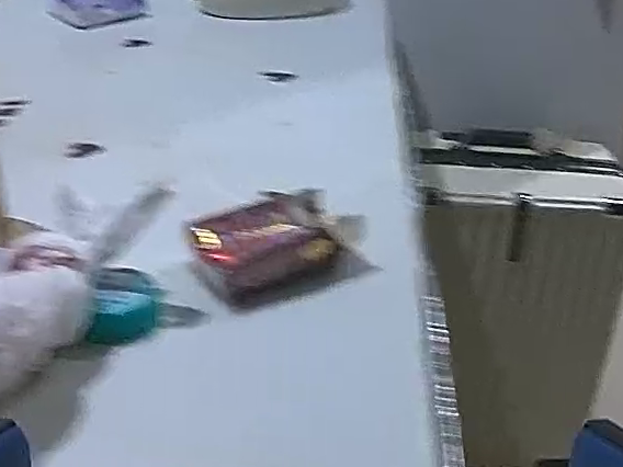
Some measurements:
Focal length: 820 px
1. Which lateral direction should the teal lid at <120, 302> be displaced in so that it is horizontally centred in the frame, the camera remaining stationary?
Right
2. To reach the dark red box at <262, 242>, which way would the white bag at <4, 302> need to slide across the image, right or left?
Right
